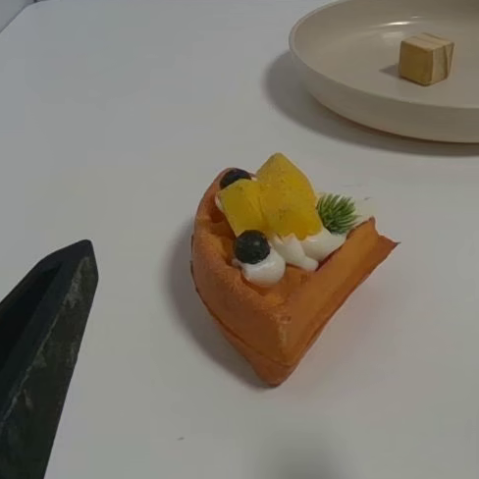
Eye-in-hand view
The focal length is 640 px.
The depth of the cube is 42 centimeters.
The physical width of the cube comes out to 4 centimeters.
